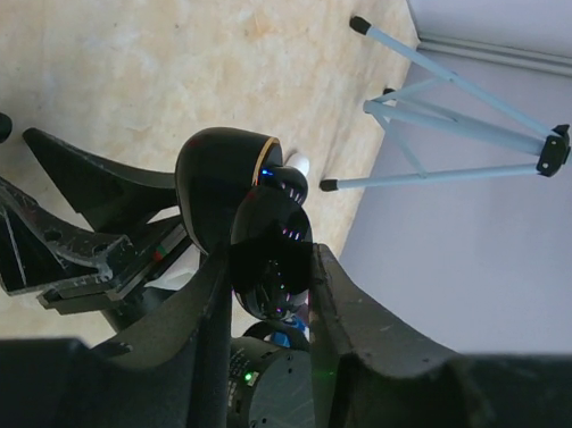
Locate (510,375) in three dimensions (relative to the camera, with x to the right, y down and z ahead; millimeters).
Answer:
(15, 11, 34)

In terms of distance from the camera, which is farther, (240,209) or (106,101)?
(106,101)

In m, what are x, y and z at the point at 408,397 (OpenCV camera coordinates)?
(0.011, 0.017, 0.046)

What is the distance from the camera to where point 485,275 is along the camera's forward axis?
0.920 metres

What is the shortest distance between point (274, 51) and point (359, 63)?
260 millimetres

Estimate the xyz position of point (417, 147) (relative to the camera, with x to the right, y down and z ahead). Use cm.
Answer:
(26.8, -13.7, 100.3)

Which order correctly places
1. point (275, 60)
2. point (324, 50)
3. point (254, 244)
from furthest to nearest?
1. point (324, 50)
2. point (275, 60)
3. point (254, 244)

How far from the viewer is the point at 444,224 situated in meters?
0.959

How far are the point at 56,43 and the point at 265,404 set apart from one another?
25.1 centimetres

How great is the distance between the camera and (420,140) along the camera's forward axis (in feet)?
3.289

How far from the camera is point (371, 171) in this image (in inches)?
39.10

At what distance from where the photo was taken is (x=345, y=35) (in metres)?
0.669

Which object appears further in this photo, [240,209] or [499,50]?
[499,50]

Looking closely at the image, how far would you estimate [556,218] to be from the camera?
2.907ft

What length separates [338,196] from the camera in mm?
856

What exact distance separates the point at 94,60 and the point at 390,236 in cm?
75.9

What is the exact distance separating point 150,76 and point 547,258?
0.783 meters

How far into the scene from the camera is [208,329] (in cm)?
8.8

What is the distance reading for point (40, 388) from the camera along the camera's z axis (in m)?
0.032

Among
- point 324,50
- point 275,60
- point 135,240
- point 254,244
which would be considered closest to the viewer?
point 254,244

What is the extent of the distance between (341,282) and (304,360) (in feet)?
0.495

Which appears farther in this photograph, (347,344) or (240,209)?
(240,209)
